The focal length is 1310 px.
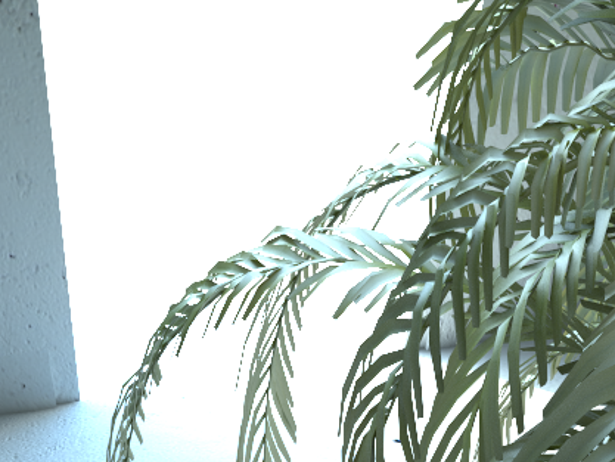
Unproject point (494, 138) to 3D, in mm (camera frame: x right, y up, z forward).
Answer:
(316, 156, 2264)

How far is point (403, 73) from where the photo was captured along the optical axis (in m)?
2.45

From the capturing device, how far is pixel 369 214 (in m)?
2.80

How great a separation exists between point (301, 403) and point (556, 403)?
1586 millimetres

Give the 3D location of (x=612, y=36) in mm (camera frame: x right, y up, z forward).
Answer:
(262, 166, 1165)

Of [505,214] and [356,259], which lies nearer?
[505,214]

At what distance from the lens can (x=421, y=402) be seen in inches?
34.8

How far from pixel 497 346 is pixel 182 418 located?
1474 millimetres

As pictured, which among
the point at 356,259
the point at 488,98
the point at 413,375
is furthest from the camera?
the point at 488,98

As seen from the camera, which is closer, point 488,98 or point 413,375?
point 413,375

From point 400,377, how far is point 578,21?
0.38 m

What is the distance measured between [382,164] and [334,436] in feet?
3.50

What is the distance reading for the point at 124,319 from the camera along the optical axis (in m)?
2.87

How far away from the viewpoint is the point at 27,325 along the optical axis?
2329mm

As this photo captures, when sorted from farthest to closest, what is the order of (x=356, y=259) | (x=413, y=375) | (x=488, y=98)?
(x=488, y=98), (x=356, y=259), (x=413, y=375)

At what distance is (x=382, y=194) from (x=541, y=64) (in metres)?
1.30

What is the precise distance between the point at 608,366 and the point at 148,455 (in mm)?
1495

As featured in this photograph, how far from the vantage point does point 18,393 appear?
2.46m

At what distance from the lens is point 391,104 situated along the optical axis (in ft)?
8.35

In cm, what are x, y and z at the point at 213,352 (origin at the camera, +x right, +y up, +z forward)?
(-20, -25, 271)

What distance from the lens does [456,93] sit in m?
1.27

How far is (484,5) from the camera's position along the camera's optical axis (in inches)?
80.0

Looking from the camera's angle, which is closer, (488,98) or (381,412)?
(381,412)
